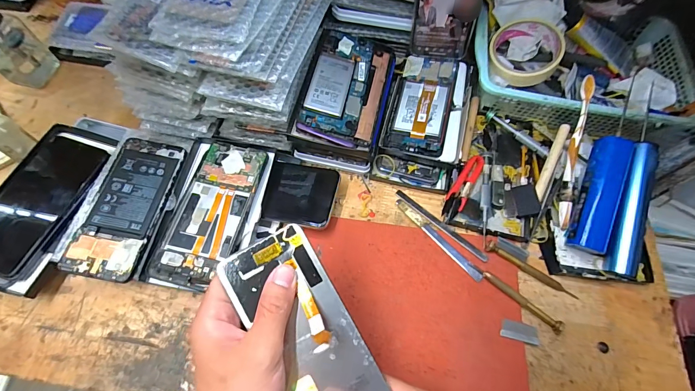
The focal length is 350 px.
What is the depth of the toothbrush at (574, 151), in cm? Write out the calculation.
Opposite edges: (589, 74), (561, 228)
Physical size across the line of sight ≈ 18.8 cm
Apparent size = √((589 − 561)² + (228 − 74)²) = 157 px
Depth = focal length × physical size / apparent size = 350 × 18.8 / 157 = 41.9 cm
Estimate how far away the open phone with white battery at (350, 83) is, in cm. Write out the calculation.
Opposite edges: (363, 38), (331, 143)
Physical size across the line of sight ≈ 13.6 cm
Apparent size = √((363 − 331)² + (143 − 38)²) = 110 px
Depth = focal length × physical size / apparent size = 350 × 13.6 / 110 = 43.3 cm
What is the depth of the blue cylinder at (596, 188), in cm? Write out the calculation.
Opposite edges: (616, 136), (584, 251)
Physical size across the line of sight ≈ 13.7 cm
Apparent size = √((616 − 584)² + (251 − 136)²) = 119 px
Depth = focal length × physical size / apparent size = 350 × 13.7 / 119 = 40.3 cm
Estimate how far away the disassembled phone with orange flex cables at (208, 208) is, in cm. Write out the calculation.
Opposite edges: (251, 147), (178, 288)
Physical size across the line of sight ≈ 17.5 cm
Apparent size = √((251 − 178)² + (288 − 147)²) = 159 px
Depth = focal length × physical size / apparent size = 350 × 17.5 / 159 = 38.5 cm
